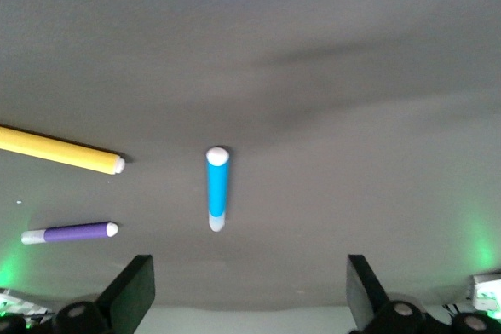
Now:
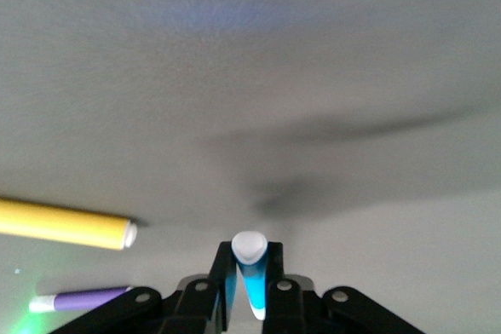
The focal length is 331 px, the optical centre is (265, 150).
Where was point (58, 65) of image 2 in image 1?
[90, 41]
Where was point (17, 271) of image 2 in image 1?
[18, 202]
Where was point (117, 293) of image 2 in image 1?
[99, 228]
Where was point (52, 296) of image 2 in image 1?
[42, 231]
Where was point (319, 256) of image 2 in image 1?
[258, 196]
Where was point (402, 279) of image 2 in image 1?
[323, 221]
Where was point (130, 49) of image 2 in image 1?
[136, 35]
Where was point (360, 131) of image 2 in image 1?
[275, 96]
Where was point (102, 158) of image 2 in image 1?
[107, 104]
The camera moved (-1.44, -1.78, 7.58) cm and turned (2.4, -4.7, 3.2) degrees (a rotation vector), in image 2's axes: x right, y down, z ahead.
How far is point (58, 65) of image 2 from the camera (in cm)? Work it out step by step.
Same point in image 1: (90, 41)
Lens distortion: small
Without the rotation = (90, 41) rotated by (-2.4, 4.7, -3.2) degrees = (120, 69)
Shift in x = 120 - 58 = 62 px
Pixels from centre = 120 - 265 = -145 px
Depth = (focal length * move right - pixels from centre * move ahead) / shift = (331 * (-1.44) - (-145) * 7.58) / 62 = (-476.64 - (-1099.1)) / 62 = 622.46 / 62 = 10.0 cm
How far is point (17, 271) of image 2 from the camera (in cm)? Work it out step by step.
Same point in image 1: (18, 202)
Lens distortion: small
Without the rotation = (18, 202) rotated by (-2.4, 4.7, -3.2) degrees = (60, 225)
Shift in y = 225 - 271 = -46 px
Pixels from centre = 225 - 150 = 75 px
Depth = (focal length * move down - pixels from centre * move ahead) / shift = (331 * (-1.78) - 75 * 7.58) / (-46) = (-589.18 - 568.5) / (-46) = -1157.68 / (-46) = 25.2 cm
